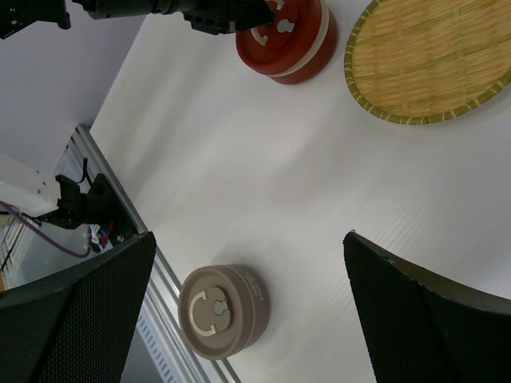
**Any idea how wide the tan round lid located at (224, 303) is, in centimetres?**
12.4

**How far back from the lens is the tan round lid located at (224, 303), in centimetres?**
38.6

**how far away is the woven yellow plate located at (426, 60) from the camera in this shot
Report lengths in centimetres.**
33.3

